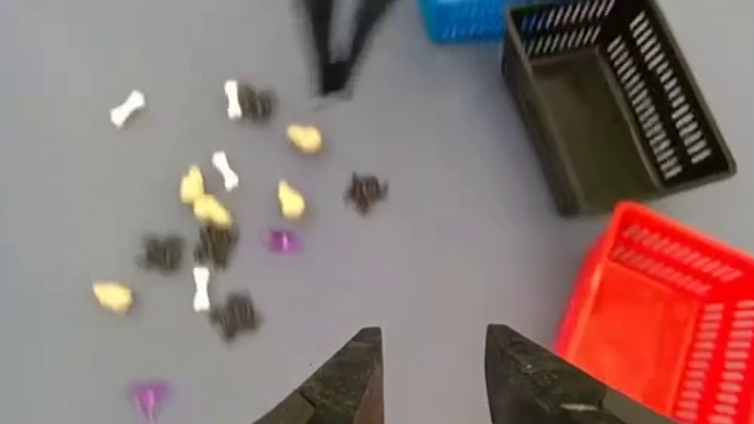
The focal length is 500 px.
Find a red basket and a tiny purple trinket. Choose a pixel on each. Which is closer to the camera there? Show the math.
Red basket: pixel (669, 329), depth: about 34.3 cm
Tiny purple trinket: pixel (149, 391), depth: about 30.3 cm
Comparison: 30.3 < 34.3
Closer: tiny purple trinket
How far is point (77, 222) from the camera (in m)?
0.325
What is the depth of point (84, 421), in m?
0.297
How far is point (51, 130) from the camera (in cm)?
33.8
